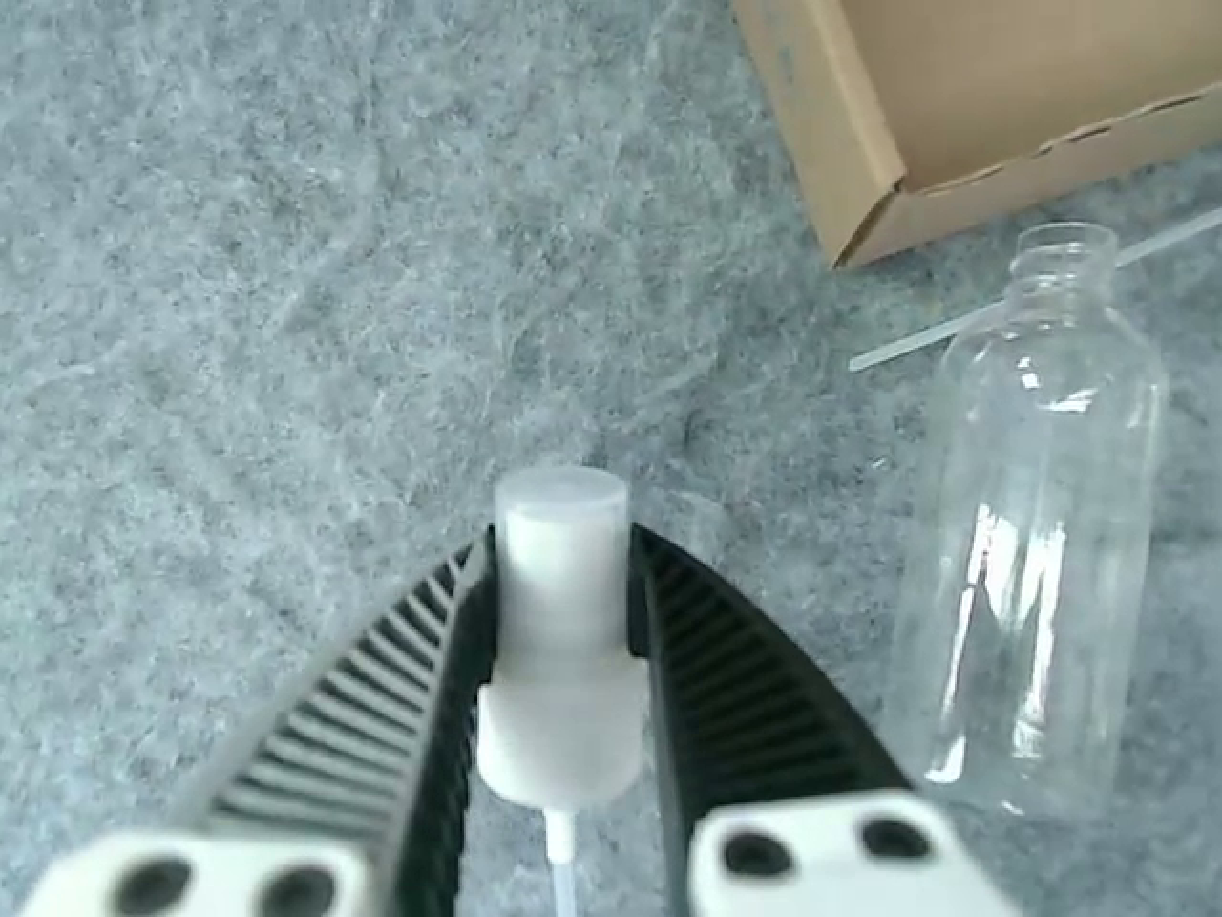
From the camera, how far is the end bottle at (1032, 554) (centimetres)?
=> 18.4 centimetres.
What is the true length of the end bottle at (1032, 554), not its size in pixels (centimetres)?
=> 12.7 centimetres.
